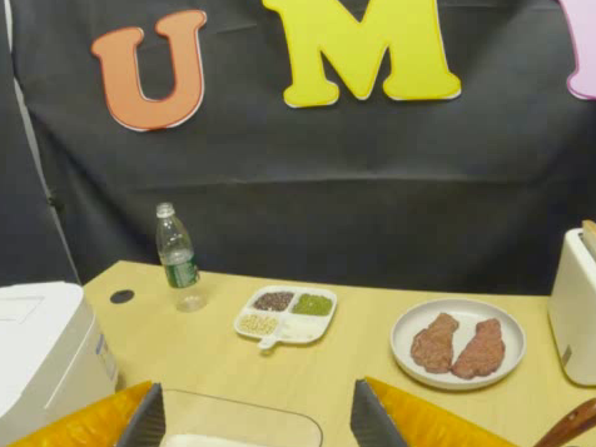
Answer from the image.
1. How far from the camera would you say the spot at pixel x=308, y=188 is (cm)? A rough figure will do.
about 84 centimetres
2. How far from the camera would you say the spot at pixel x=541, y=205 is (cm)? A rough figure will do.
about 69 centimetres
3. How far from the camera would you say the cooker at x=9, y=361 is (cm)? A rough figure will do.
about 29 centimetres
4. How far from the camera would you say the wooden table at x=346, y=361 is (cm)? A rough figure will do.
about 54 centimetres
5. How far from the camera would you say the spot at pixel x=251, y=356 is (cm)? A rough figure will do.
about 57 centimetres
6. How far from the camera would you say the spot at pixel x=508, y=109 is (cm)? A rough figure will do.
about 66 centimetres
